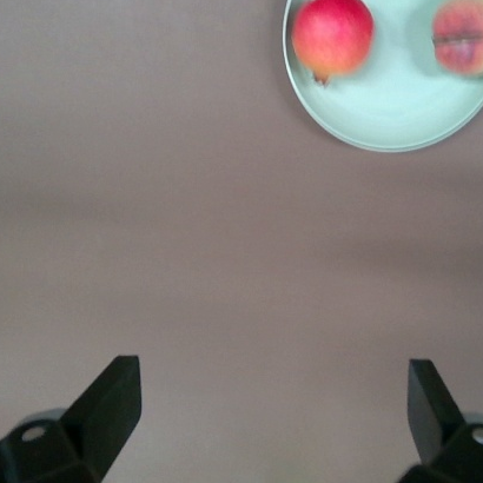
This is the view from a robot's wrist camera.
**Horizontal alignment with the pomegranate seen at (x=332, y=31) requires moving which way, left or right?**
right

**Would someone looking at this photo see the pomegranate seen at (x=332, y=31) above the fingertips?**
yes

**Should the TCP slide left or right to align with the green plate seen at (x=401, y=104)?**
right

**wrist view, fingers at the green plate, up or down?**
up

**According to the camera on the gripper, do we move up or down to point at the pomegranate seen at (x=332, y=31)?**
up

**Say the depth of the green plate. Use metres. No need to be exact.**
0.49

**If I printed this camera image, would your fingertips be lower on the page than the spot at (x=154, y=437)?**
no

